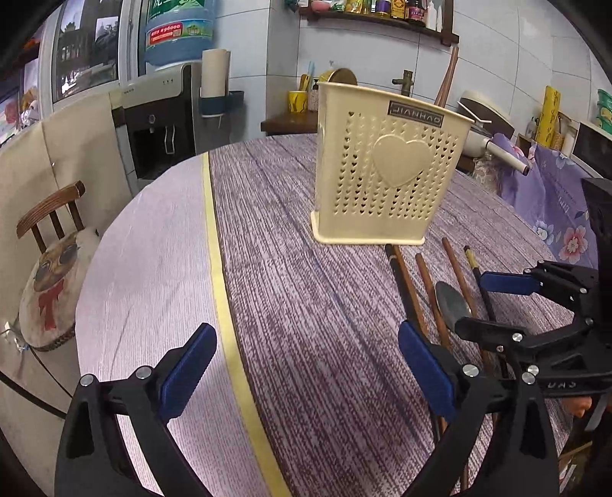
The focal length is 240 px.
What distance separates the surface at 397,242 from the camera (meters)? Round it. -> 0.25 m.
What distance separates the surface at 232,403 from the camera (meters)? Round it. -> 0.12 m.
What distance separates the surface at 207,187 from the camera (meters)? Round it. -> 0.32 m.
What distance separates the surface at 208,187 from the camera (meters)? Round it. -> 0.32 m.
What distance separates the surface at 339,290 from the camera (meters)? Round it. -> 0.20 m.
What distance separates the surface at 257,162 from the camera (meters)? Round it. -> 0.39 m.
